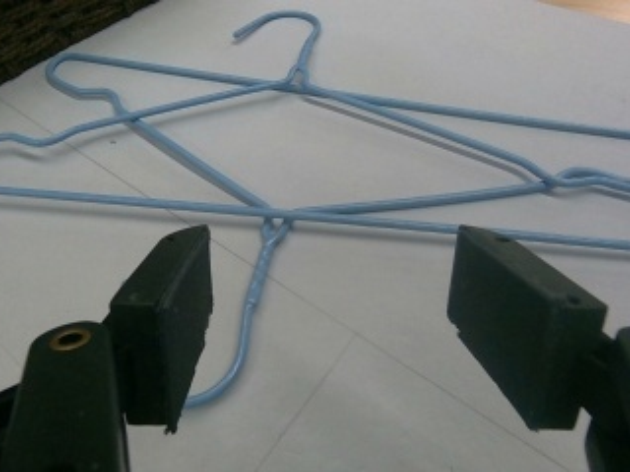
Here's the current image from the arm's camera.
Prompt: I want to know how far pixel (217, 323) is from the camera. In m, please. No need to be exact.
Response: 0.18 meters

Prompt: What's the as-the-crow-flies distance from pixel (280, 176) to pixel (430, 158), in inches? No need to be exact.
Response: 3 inches

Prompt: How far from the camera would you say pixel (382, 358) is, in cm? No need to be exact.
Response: 17 centimeters

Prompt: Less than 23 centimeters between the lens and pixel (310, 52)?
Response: no

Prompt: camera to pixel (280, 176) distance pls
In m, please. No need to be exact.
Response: 0.22 meters

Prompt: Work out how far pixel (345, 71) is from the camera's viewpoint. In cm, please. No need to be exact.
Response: 28 centimeters

